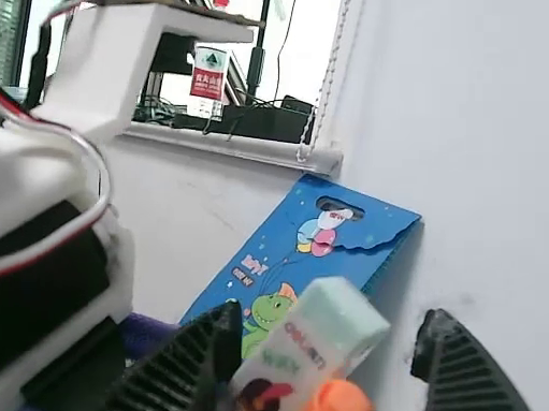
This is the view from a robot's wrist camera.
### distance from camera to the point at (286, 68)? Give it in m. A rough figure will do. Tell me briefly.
1.07 metres from the camera.

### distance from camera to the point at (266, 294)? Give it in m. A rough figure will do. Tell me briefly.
0.50 metres from the camera.

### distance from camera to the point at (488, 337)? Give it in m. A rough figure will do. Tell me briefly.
0.43 metres from the camera.

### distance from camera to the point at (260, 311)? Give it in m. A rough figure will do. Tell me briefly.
0.49 metres from the camera.

